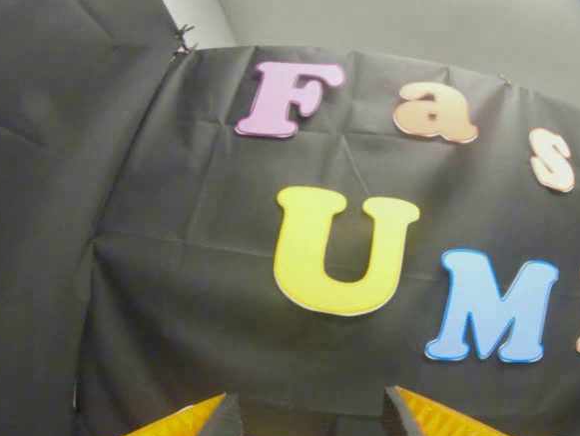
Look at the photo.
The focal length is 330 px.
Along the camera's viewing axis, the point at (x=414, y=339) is 67.2 cm out.
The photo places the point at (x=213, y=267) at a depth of 79.0 cm.
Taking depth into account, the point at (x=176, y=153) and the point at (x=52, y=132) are 41.0 cm apart.
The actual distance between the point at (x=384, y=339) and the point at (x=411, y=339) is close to 6.8 cm.
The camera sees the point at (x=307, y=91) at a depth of 98.6 cm.
